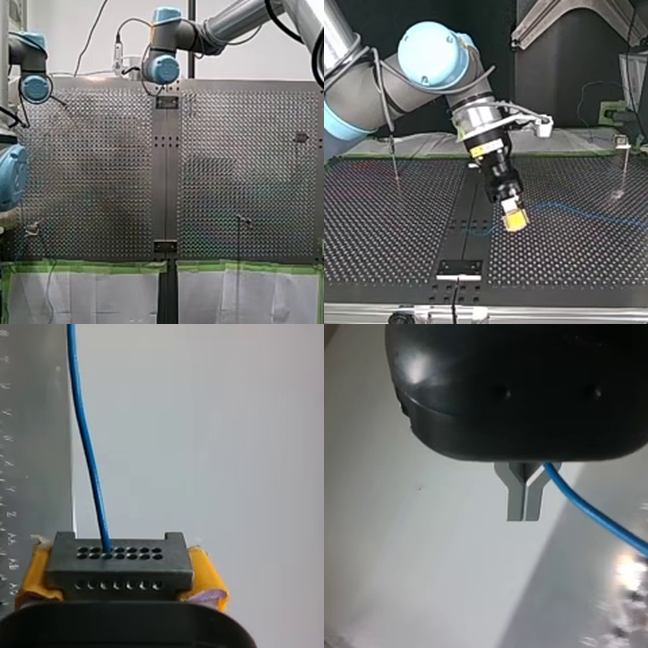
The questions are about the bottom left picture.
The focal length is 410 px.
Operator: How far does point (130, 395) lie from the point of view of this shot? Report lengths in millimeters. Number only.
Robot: 345
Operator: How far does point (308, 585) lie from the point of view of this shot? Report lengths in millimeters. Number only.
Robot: 415
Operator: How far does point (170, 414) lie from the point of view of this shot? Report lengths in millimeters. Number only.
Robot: 359
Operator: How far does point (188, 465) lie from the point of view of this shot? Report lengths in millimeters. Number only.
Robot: 366
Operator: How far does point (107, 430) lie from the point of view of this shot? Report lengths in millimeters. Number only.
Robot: 338
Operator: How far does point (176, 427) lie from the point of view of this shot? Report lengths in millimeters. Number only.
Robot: 361
